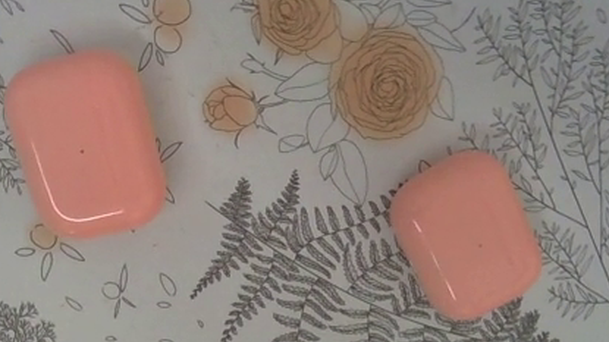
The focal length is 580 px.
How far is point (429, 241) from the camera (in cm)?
20.4
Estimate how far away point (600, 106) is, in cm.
21.8
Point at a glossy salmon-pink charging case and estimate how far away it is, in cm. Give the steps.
Pixel: (460, 223)
Edge pixels: (432, 167), (503, 304)
Size in the image = √((503 − 432)² + (304 − 167)²) = 154 px
Actual size ≈ 5.7 cm
Distance = focal length × actual size ÷ size in the image = 580 × 5.7 ÷ 154 = 21.5 cm
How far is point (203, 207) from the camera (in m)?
0.213
